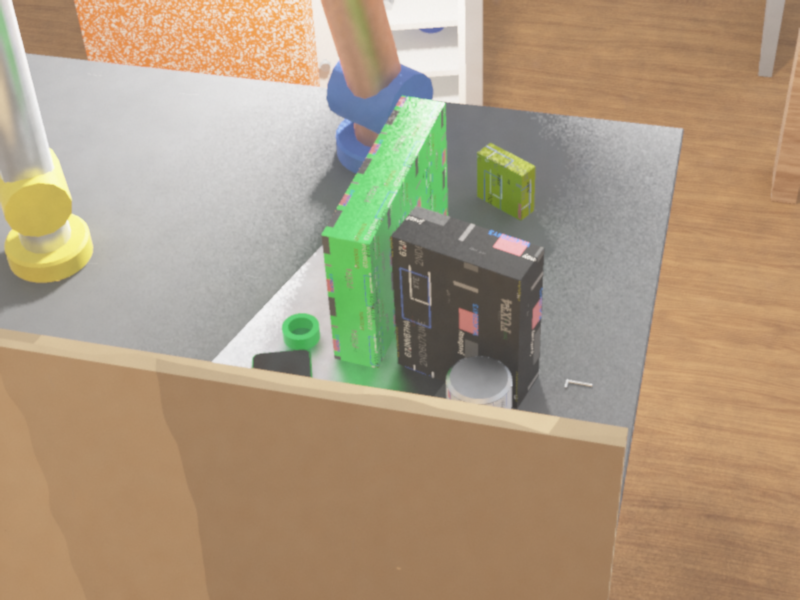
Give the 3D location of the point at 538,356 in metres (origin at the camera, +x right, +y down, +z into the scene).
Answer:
(0.168, 0.068, 1.683)

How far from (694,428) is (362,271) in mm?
1430

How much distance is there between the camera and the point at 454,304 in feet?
5.275

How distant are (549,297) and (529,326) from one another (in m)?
0.210

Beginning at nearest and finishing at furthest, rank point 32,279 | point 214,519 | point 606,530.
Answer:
point 606,530, point 214,519, point 32,279

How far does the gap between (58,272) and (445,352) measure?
55.4 centimetres

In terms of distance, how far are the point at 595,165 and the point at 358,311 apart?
1.689 ft

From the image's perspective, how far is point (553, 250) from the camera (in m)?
1.877

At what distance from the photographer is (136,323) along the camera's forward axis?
5.931 ft

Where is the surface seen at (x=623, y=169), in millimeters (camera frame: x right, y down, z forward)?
(321, -188, 1996)

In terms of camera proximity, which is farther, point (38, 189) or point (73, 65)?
point (73, 65)

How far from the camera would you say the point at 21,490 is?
4.383 ft

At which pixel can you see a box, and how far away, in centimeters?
(466, 297), 158.9 centimeters

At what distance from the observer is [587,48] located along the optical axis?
3862 millimetres

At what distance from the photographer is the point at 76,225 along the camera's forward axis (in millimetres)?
1900

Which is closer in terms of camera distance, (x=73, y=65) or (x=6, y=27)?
(x=6, y=27)

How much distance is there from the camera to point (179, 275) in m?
1.871

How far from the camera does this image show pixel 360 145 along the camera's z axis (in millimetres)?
2003
